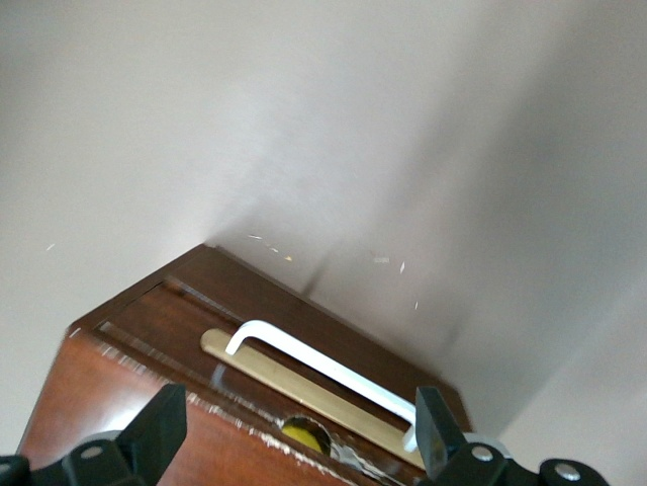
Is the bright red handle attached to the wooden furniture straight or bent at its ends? The handle is white, not red, and it is bent at its ends.
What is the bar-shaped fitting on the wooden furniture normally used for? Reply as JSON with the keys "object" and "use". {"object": "handle", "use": "gripping to pull something open or push it closed"}
So how far is the point seen at (303, 433) from the handle seen at (325, 368)? Measure in centimetres. Number only. 4.6
Please report the distance between the lens and the handle seen at (325, 368). Measure in centimetres. Number only. 28.4
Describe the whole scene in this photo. A dark brown, worn wooden piece of furniture with a white handle over a pale tan strip stands out against a plain grey background. Near the handle is a round hole with something yellow showing inside it. Black gripper jaws reach in from the bottom edge.
